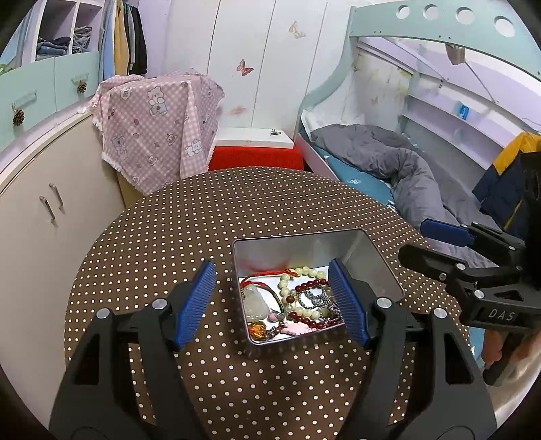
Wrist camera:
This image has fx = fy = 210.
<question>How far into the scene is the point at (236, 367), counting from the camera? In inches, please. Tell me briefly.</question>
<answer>5.6 inches, roughly.</answer>
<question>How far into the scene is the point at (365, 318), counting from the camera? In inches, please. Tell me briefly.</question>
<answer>2.7 inches, roughly.</answer>
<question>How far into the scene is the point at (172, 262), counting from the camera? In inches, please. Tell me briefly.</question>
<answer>8.5 inches, roughly.</answer>
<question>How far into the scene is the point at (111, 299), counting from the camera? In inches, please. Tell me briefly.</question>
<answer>6.3 inches, roughly.</answer>
